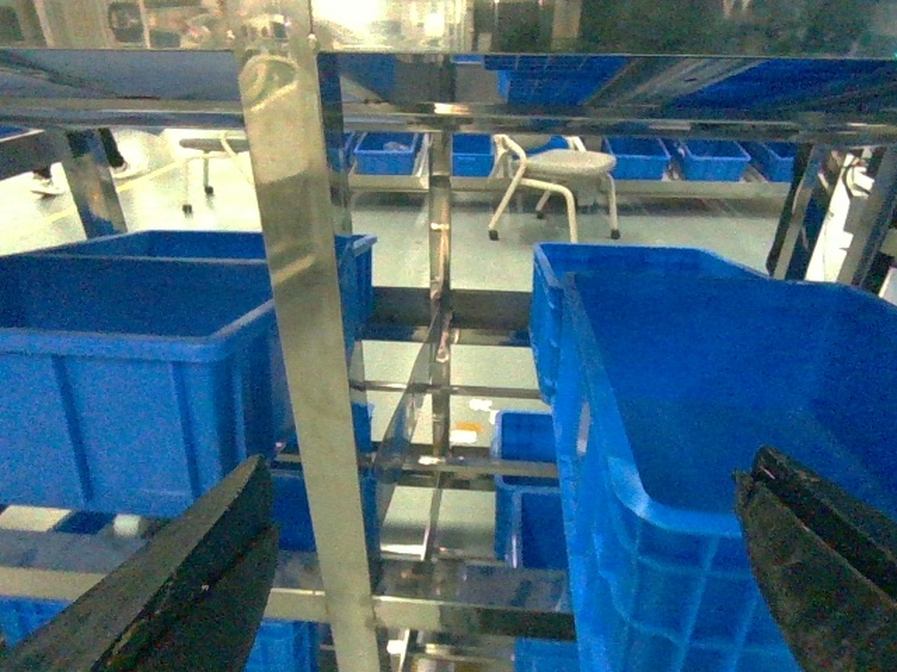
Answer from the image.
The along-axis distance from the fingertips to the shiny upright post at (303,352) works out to 20.8 cm.
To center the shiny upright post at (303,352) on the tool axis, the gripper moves 9.9 cm left and 9.9 cm down.
